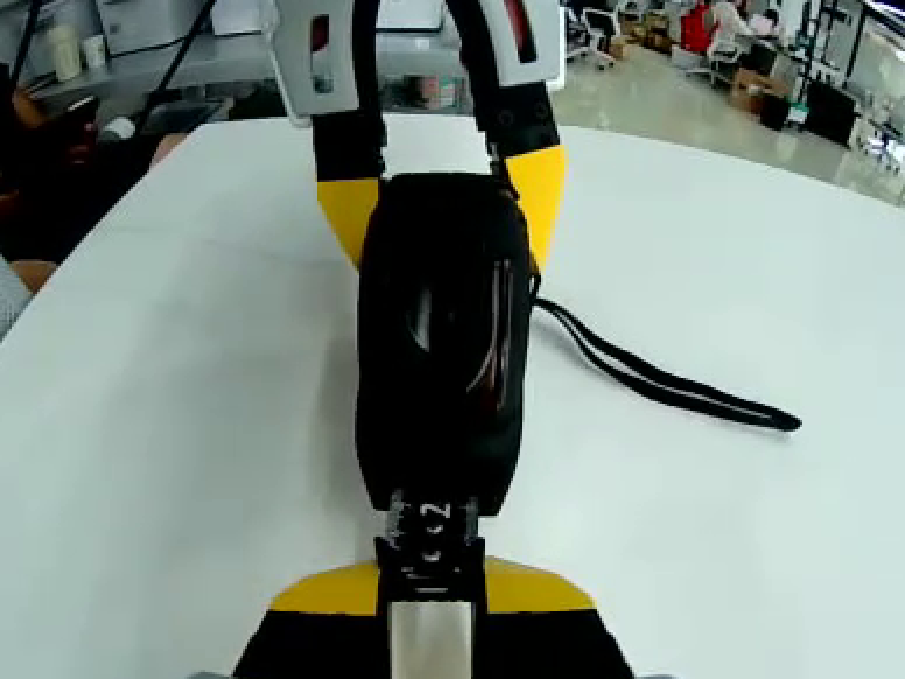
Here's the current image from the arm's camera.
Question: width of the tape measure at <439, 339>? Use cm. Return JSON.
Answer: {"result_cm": 4.1}

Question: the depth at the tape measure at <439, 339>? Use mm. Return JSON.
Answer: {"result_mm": 112}

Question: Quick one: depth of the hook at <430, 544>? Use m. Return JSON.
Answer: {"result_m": 0.108}

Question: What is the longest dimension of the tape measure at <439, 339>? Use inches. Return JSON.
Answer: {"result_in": 3.4}

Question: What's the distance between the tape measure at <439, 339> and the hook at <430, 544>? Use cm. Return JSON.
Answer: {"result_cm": 4.8}

